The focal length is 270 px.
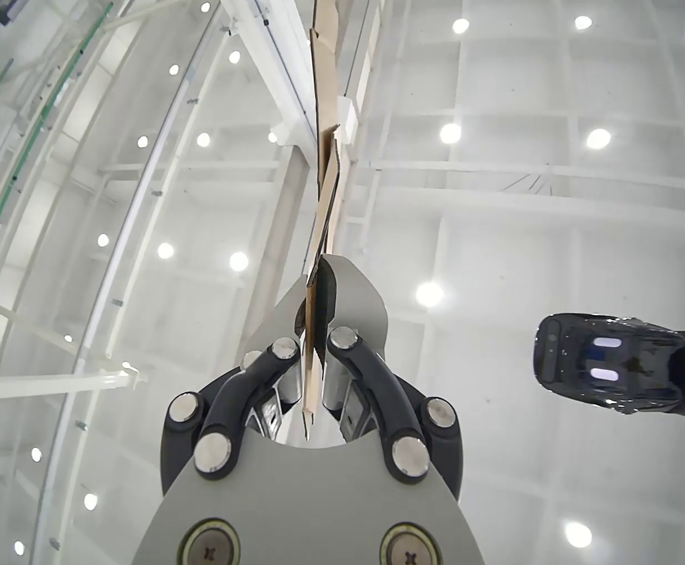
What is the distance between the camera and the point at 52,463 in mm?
3049

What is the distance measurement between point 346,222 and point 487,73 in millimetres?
2668

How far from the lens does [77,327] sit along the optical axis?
3675 mm

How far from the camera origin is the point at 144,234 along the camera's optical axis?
386.2cm

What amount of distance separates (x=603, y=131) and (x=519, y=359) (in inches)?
107.93

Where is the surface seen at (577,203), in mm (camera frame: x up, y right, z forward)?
(850, 2546, 2862)

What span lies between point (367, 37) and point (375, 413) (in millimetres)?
4735

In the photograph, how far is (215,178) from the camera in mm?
4005

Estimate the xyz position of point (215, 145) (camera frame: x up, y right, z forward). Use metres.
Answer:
(2.210, -2.088, 4.062)

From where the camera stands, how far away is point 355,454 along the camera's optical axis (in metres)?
0.06

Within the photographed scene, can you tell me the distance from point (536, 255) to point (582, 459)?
2.20 metres

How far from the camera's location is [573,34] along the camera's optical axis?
2.94 metres

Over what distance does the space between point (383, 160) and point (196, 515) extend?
398.9cm

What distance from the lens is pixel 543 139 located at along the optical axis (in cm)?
305.2

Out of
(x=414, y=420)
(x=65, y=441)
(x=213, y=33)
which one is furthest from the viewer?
(x=213, y=33)

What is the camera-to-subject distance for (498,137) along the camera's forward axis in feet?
10.55

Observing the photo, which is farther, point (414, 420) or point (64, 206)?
point (64, 206)

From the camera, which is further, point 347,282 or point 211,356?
point 211,356

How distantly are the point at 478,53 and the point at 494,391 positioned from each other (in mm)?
4256

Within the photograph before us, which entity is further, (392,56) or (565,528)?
(392,56)

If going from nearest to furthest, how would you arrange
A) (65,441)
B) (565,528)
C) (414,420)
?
(414,420)
(565,528)
(65,441)

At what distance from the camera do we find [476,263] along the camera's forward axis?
10.572ft

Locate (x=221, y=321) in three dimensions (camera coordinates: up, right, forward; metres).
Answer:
(-0.559, -1.723, 3.651)
